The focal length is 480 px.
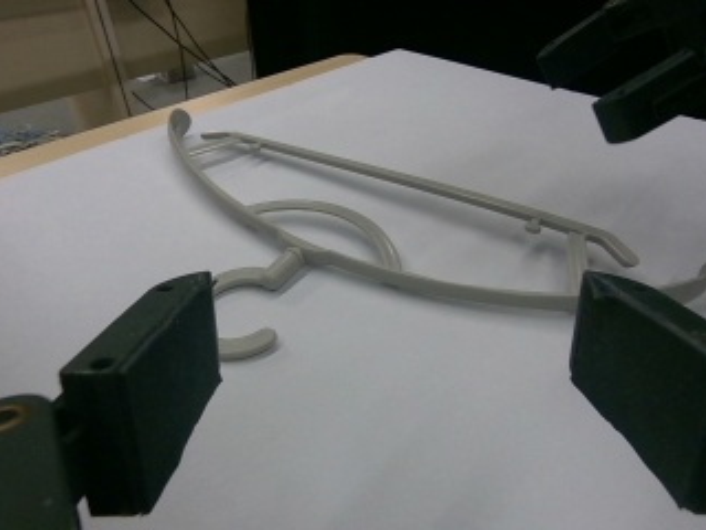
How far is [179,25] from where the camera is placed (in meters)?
1.514

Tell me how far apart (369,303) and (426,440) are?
3.43 inches

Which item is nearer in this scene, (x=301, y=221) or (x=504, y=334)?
(x=504, y=334)

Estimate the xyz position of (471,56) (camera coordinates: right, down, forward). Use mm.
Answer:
(260, -460, 1050)

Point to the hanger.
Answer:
(387,237)

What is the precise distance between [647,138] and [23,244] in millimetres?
513

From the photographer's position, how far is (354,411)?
0.699 feet

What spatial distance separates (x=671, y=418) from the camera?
7.2 centimetres

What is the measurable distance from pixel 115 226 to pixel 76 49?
136.8cm

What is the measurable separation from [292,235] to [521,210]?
0.153m

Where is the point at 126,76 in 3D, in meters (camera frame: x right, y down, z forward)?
(-0.710, -0.593, 1.503)

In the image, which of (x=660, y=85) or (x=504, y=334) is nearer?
(x=660, y=85)

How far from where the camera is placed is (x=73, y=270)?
0.291 meters

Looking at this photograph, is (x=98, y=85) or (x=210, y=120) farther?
(x=98, y=85)

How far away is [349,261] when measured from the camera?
0.280 metres

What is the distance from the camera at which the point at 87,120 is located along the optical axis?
1788 millimetres

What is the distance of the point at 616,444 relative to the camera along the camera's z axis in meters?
0.199

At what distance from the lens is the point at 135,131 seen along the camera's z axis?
1.614 feet
